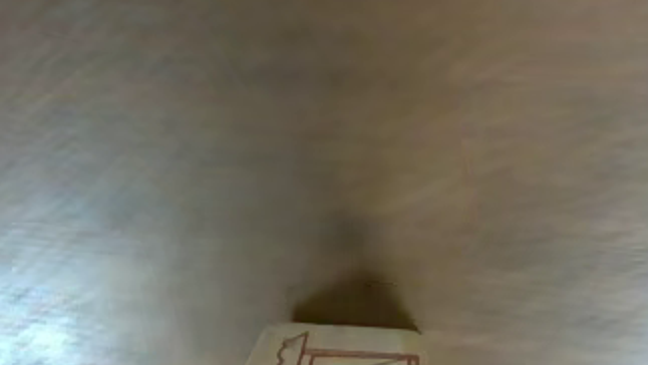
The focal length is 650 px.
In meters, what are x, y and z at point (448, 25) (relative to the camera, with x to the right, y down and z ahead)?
(0.020, -0.025, 0.103)

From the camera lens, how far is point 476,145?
0.352 ft

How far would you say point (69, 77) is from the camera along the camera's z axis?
12.2 cm

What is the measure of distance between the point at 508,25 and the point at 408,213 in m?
0.04

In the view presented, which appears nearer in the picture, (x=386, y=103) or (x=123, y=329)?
(x=386, y=103)

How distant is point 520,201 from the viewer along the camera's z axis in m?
0.11

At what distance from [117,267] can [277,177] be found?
0.04 metres

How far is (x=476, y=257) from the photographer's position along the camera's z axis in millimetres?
112

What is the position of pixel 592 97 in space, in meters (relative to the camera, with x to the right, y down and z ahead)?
(0.042, -0.013, 0.101)

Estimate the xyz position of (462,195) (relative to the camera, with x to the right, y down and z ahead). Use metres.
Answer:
(0.023, 0.002, 0.110)

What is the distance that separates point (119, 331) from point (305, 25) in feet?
0.24

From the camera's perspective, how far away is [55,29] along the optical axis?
4.74 inches

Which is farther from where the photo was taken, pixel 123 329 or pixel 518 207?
pixel 123 329

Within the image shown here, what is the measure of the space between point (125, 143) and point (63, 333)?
47 mm

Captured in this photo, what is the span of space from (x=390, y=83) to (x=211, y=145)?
35 mm

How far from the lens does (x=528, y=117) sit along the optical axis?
0.10 metres

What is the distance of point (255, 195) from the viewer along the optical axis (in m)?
0.12

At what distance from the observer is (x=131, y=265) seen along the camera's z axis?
130mm

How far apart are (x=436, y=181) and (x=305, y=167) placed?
0.075ft

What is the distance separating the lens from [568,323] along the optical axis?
0.11 m
